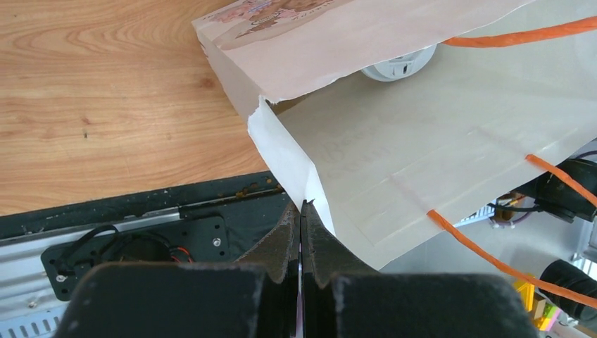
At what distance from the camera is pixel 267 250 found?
8.7 centimetres

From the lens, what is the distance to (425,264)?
0.547 metres

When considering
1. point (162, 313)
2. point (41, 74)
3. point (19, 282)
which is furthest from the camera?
point (19, 282)

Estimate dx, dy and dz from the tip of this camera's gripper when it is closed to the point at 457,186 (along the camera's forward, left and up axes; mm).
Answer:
(77, -116, 7)

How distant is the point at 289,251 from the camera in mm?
87

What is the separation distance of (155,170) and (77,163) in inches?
3.05

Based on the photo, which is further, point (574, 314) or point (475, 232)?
point (574, 314)

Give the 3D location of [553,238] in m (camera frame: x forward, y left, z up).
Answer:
(0.661, -0.549, -0.146)

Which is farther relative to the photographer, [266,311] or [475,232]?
[475,232]

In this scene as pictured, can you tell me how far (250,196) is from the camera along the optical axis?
41.2cm

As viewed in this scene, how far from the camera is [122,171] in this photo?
343mm

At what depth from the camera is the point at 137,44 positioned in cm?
31.4

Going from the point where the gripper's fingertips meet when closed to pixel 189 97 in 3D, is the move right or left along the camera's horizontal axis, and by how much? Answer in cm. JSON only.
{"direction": "left", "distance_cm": 12.9}

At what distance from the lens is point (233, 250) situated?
0.411m

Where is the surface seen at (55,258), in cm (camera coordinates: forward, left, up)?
(34.1, 28.2, -9.8)

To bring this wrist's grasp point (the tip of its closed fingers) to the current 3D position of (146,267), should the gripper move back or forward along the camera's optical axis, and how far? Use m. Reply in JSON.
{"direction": "back", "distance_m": 0.115}

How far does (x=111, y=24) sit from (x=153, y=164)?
14.9 cm

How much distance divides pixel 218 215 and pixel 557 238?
0.732m

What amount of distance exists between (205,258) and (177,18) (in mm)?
288

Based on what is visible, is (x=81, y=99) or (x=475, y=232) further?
(x=475, y=232)

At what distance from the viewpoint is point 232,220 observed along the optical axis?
1.319ft

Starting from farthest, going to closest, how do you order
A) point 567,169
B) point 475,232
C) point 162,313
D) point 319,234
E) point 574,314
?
1. point 574,314
2. point 475,232
3. point 567,169
4. point 319,234
5. point 162,313

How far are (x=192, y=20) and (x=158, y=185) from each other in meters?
0.191

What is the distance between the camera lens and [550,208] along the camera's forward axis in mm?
450

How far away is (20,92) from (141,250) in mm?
195

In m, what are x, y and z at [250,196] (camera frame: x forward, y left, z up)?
(0.412, 0.073, -0.032)

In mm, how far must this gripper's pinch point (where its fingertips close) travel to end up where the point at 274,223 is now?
281
